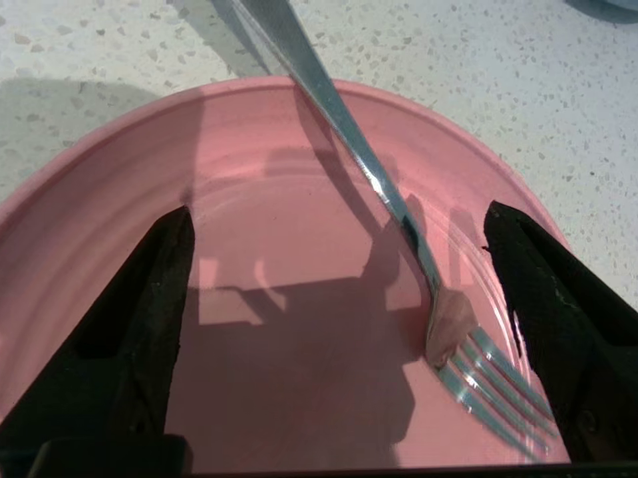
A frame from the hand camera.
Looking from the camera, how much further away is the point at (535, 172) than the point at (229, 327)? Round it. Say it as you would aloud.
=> seven centimetres
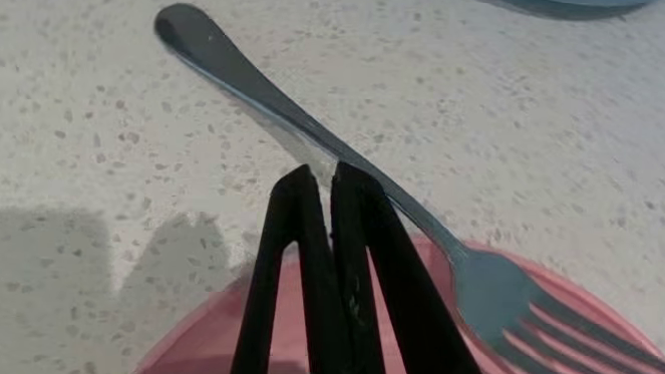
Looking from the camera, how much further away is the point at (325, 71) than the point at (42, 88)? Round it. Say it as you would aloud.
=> three centimetres
